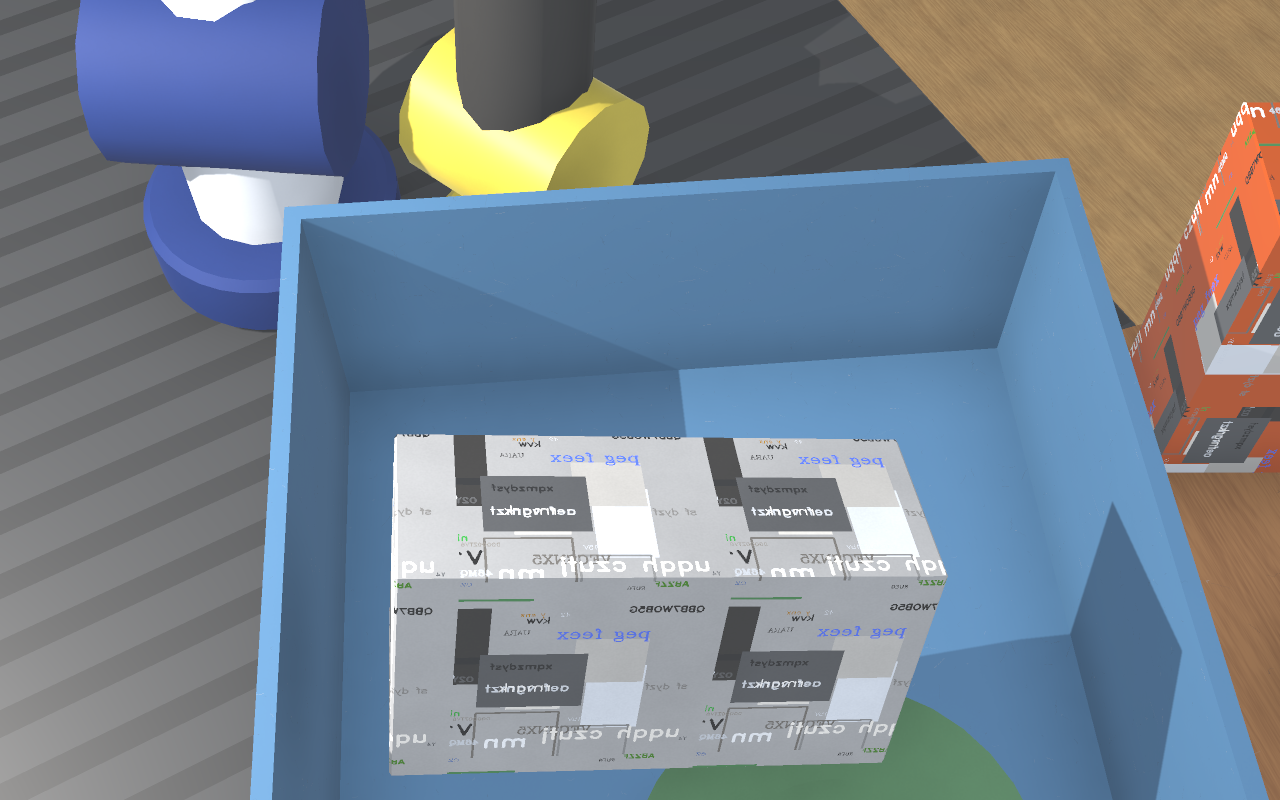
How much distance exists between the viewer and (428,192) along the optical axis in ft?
2.445

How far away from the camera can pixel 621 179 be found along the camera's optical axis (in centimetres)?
64.5

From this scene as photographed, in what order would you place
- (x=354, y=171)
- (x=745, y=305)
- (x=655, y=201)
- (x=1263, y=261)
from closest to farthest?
(x=1263, y=261) < (x=655, y=201) < (x=745, y=305) < (x=354, y=171)

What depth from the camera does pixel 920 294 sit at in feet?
2.140

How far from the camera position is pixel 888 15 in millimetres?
2035

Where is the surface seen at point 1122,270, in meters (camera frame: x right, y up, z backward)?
(0.561, 0.151, -1.801)

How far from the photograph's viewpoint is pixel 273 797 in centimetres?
46.0

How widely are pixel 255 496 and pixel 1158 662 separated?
364 mm

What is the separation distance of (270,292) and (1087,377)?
343mm

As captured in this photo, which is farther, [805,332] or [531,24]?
[805,332]

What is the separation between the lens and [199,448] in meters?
0.666

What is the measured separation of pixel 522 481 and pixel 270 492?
0.307 feet

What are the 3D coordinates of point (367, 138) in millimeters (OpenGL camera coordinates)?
(-126, 121, -717)

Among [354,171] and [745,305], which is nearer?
[745,305]

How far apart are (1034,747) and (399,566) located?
275 millimetres

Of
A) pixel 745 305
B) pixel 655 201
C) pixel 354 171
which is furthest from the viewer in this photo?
pixel 354 171

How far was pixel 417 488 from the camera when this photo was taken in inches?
18.58

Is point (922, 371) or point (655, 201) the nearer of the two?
point (655, 201)

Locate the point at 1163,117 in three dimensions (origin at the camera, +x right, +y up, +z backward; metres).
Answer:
(0.654, 0.353, -1.935)

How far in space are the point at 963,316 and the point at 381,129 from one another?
0.302 meters

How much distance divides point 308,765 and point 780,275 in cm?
26.7

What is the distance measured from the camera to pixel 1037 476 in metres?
0.643

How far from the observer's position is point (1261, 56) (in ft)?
6.539
